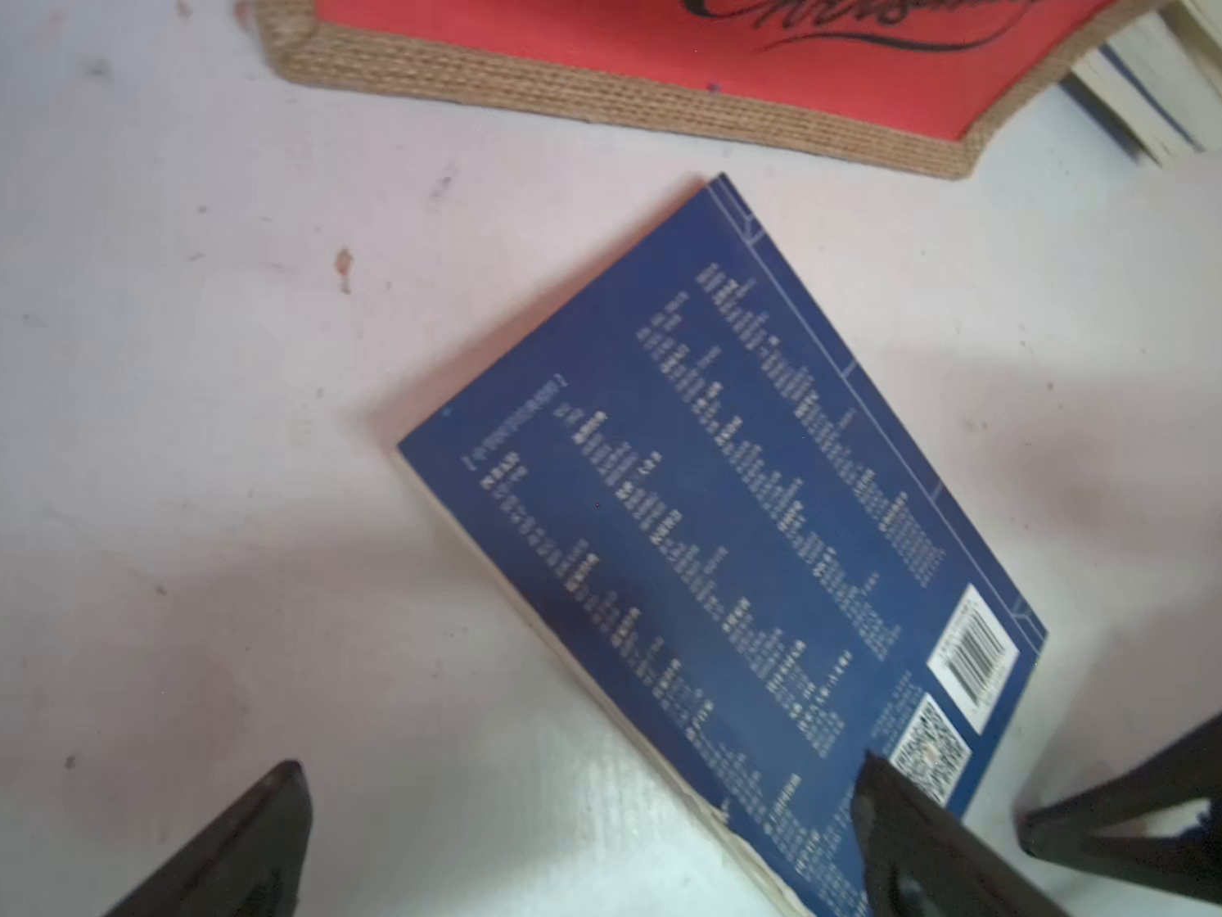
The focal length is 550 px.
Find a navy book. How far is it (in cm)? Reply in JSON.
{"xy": [717, 523], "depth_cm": 15.4}
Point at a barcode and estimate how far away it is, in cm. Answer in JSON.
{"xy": [974, 657], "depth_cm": 18.2}
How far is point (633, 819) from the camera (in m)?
0.141
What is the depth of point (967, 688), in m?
0.179
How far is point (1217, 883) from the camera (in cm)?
18.1
